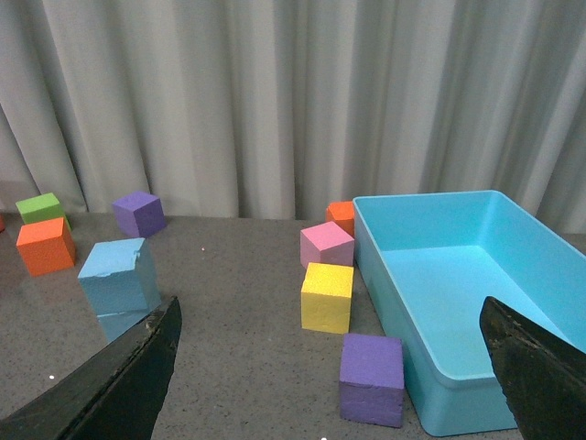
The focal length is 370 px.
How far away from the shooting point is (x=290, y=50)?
576 millimetres

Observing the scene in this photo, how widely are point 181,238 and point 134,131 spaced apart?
0.209 metres

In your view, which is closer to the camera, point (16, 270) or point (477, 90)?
point (16, 270)

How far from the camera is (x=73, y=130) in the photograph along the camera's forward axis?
65.5 centimetres

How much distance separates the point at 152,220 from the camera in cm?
64.8

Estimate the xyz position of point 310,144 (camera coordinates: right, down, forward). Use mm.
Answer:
(32, -149, 679)

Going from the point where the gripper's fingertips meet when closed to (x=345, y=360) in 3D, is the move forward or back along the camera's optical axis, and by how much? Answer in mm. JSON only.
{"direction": "forward", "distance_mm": 246}

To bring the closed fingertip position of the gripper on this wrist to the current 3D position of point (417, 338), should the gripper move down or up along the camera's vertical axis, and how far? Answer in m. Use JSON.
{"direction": "down", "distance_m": 0.081}

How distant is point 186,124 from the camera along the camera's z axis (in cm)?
61.8

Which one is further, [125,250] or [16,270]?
[16,270]

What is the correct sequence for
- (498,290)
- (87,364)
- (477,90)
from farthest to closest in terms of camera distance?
1. (477,90)
2. (498,290)
3. (87,364)

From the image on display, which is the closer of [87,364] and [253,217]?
[87,364]

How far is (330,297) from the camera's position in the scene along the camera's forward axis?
0.422m

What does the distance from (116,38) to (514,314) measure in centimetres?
66.5

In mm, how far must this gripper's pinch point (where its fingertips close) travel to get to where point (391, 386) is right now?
263

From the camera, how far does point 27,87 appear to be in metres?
0.596

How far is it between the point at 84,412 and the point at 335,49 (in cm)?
60.7

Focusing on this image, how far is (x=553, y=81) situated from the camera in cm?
58.7

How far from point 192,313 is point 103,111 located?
37.5cm

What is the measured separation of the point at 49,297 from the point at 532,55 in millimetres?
808

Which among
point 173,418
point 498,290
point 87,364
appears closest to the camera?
point 87,364

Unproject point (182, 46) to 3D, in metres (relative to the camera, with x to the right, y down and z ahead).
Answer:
(-0.168, -0.271, 0.551)

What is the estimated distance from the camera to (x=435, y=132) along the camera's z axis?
613 millimetres

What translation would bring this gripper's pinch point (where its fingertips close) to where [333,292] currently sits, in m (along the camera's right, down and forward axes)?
(0.039, 0.056, 0.321)

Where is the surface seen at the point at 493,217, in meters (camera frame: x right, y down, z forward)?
(0.317, -0.011, 0.574)

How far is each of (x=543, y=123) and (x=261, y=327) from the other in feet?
1.879

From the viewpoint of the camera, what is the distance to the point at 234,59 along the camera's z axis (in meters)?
0.602
